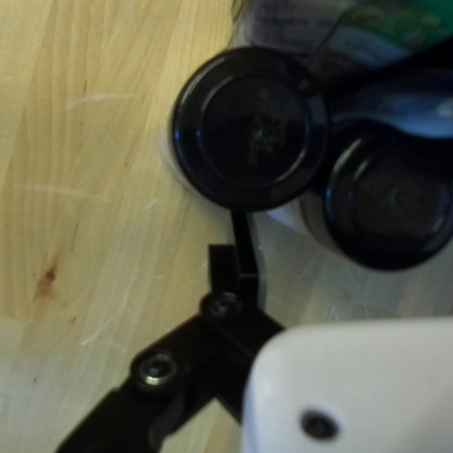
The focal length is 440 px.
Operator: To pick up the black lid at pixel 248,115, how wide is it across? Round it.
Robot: approximately 4 cm
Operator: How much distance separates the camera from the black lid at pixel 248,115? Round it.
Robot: approximately 12 cm
